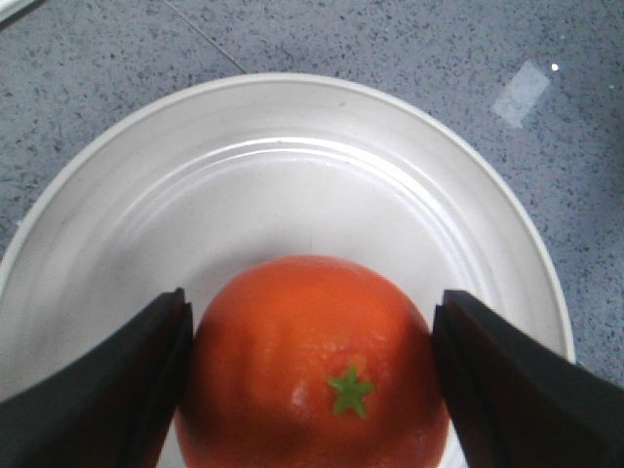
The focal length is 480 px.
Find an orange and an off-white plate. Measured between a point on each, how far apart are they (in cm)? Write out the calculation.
Orange: at (313, 370), depth ≈ 9.8 cm
Off-white plate: at (241, 171), depth ≈ 19.8 cm
Difference in the image plane ≈ 5.8 cm
Depth difference = 19.8 - 9.8 = 10.0 cm
Distance = sqrt(difference in the image plane^2 + depth difference^2) = sqrt(5.8^2 + 10.0^2) = 11.6 cm
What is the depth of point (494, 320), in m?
0.10
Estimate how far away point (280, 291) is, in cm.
11.1
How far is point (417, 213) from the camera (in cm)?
20.7
